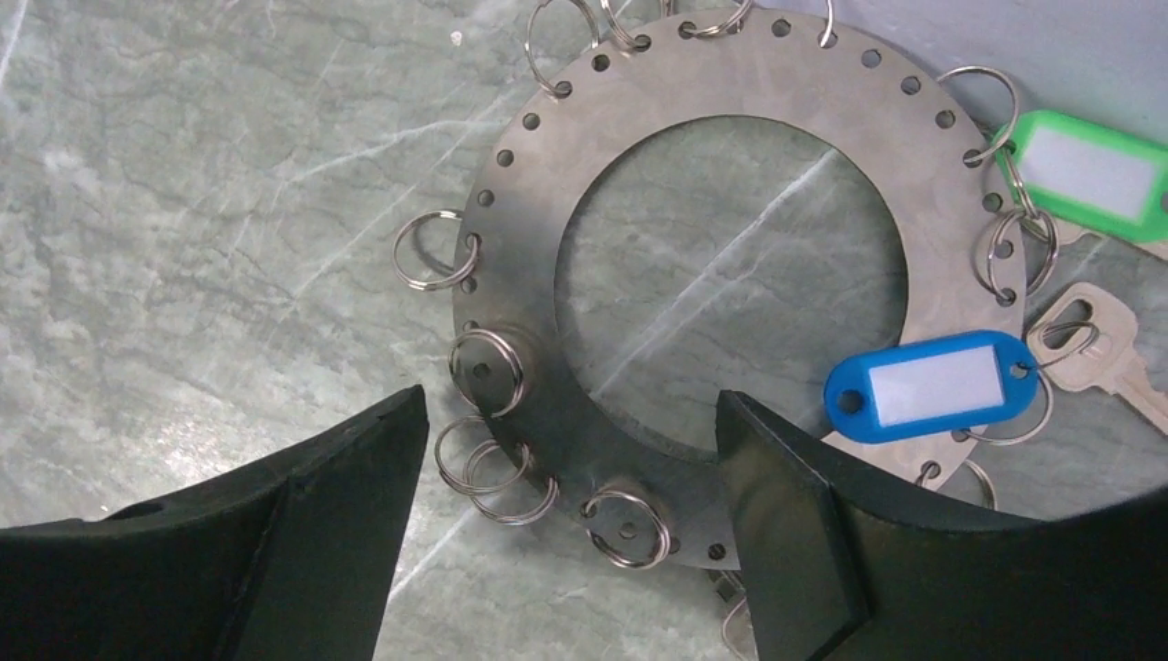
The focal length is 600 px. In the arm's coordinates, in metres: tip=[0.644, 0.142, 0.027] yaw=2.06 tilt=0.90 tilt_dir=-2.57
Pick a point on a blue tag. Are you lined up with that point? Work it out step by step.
Blue tag: pixel (946, 384)
Spot straight below the gripper: (574, 401)
Gap right in the picture ≈ 0.088 m
Gap up in the picture ≈ 0.005 m
Picture right, in the arm's axes = (cos(yaw), sin(yaw)) = (cos(2.06), sin(2.06)) = (-0.470, 0.883)
Picture up, in the arm's axes = (-sin(yaw), cos(yaw)) = (-0.883, -0.470)
Move = gap right × picture right + gap up × picture up = 0.088 × (-0.470, 0.883) + 0.005 × (-0.883, -0.470) = (-0.046, 0.075) m
Goal = tip + move = (0.644, 0.142) + (-0.046, 0.075) = (0.598, 0.217) m
Length of the move = √((-0.046)² + 0.075²) = 0.088 m
Lined up (within 0.02 m)? 0.088 ≥ 0.02, so no
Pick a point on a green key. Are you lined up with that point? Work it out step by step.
Green key: pixel (1092, 171)
Spot straight below the gripper: (574, 401)
Gap right in the picture ≈ 0.124 m
Gap up in the picture ≈ 0.056 m
Picture right, in the arm's axes = (cos(yaw), sin(yaw)) = (cos(2.06), sin(2.06)) = (-0.470, 0.883)
Picture up, in the arm's axes = (-sin(yaw), cos(yaw)) = (-0.883, -0.470)
Move = gap right × picture right + gap up × picture up = 0.124 × (-0.470, 0.883) + 0.056 × (-0.883, -0.470) = (-0.108, 0.083) m
Goal = tip + move = (0.644, 0.142) + (-0.108, 0.083) = (0.536, 0.225) m
Length of the move = √((-0.108)² + 0.083²) = 0.136 m
Lined up (within 0.02 m)? 0.136 ≥ 0.02, so no
